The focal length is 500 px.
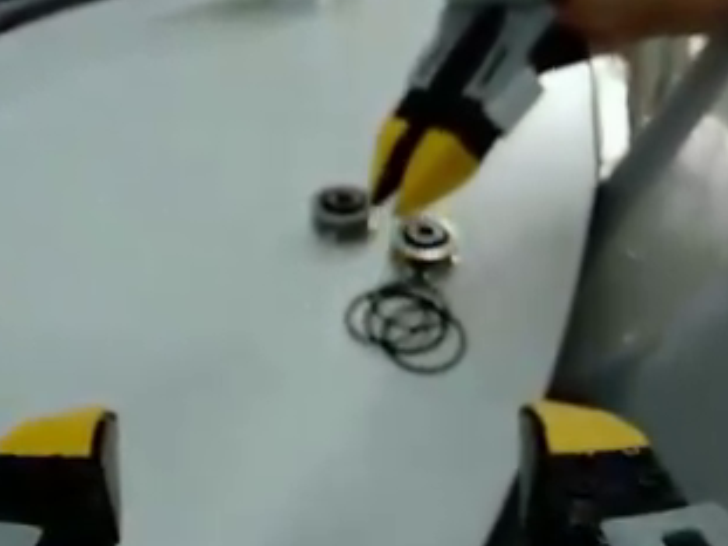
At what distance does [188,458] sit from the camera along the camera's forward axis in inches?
7.90

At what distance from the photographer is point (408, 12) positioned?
816 mm

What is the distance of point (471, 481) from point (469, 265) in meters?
0.14

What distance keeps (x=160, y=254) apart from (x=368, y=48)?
0.47 m

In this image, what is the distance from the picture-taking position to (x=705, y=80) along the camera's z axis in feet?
0.93

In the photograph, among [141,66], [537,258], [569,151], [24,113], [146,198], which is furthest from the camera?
[141,66]

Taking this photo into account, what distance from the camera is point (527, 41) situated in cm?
21.9

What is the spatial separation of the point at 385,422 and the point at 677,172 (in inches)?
10.33

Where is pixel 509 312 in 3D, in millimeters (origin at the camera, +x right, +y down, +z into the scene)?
(82, 24, 276)

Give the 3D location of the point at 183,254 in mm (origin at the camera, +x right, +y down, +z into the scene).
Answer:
(-114, -10, 302)

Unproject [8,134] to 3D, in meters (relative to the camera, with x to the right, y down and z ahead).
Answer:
(-0.388, -0.137, 0.428)

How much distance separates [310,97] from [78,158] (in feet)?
0.80

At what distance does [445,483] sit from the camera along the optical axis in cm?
20.0

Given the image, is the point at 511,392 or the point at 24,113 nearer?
the point at 511,392

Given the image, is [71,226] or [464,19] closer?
[464,19]

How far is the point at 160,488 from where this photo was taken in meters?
0.19

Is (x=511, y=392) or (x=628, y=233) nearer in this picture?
(x=511, y=392)

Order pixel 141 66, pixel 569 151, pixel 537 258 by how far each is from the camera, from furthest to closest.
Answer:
pixel 141 66 > pixel 569 151 > pixel 537 258

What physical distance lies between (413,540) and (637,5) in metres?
0.29

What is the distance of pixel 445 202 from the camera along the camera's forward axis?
14.02 inches

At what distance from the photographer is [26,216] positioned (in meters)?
0.32

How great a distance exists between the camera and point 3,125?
17.55 inches

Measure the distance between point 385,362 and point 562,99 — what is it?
16.57 inches
